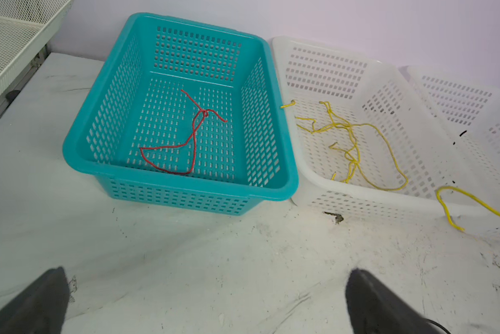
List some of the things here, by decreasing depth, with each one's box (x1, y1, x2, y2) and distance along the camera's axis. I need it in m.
white plastic basket: [272, 37, 481, 223], 0.622 m
teal plastic basket: [63, 13, 298, 215], 0.508 m

